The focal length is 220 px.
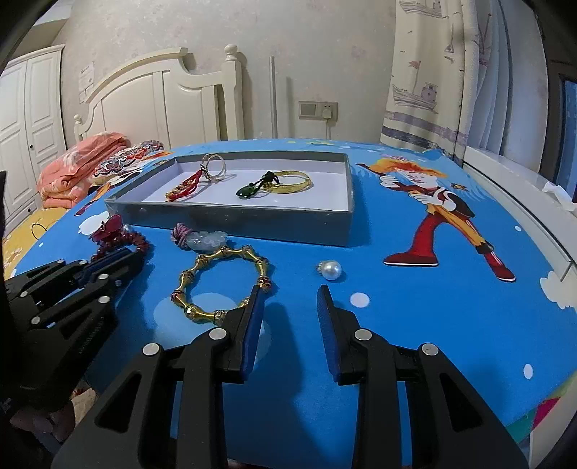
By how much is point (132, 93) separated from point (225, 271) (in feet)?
4.673

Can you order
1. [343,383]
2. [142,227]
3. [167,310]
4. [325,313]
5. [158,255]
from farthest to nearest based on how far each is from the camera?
[142,227]
[158,255]
[167,310]
[325,313]
[343,383]

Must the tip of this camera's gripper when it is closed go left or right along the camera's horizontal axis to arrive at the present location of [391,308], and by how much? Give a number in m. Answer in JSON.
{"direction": "right", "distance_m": 0.064}

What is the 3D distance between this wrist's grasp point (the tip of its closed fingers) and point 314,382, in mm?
51

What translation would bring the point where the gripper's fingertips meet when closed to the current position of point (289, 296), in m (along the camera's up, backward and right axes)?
(-0.001, -0.011, -0.002)

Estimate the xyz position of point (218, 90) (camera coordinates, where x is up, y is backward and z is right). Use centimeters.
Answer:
(69.7, -84.2, -33.7)

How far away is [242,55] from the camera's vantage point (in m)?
0.756

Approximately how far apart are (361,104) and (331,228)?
3.033ft

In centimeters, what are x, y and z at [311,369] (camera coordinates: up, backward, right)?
(-6.7, -10.0, 1.1)

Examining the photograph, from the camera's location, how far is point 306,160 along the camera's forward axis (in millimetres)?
307

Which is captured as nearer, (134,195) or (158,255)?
(158,255)

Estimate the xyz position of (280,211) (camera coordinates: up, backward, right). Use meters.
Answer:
(0.020, -0.167, -0.007)

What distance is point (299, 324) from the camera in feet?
0.405

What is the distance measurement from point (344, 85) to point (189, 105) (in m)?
0.753

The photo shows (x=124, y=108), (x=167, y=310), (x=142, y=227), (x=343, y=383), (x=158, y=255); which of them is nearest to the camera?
(x=343, y=383)

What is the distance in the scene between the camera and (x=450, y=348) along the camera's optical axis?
9.7 cm

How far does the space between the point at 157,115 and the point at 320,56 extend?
90.1cm

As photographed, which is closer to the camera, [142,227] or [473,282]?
[473,282]

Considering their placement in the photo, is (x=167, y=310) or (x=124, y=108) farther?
(x=124, y=108)

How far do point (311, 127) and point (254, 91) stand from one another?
1.050 ft

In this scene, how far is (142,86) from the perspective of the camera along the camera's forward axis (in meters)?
0.826

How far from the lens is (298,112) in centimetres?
89.4

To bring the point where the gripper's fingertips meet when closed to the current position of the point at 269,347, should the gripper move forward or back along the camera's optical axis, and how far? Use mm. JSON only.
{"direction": "back", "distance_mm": 18}

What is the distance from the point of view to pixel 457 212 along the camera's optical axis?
0.746 ft

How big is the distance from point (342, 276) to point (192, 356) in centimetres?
11.6

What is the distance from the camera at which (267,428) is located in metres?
0.074

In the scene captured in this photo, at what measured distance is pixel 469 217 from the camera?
219mm
